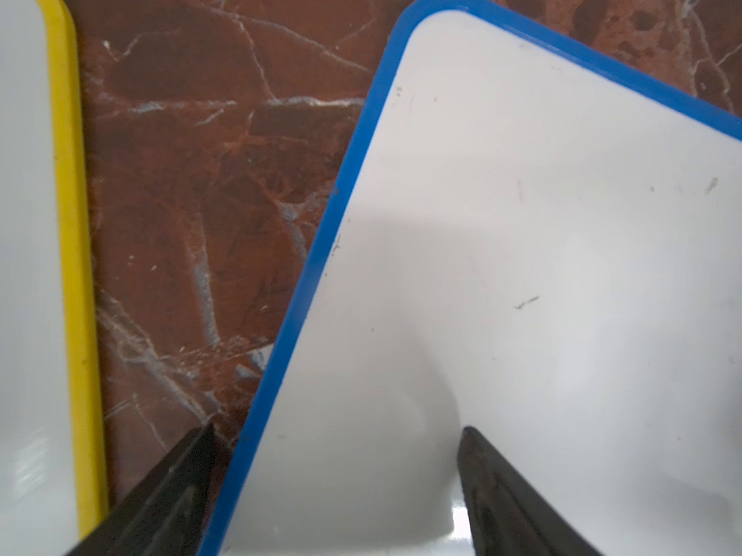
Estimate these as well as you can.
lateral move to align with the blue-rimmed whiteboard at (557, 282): Right: 7 cm
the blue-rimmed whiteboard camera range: 10 cm
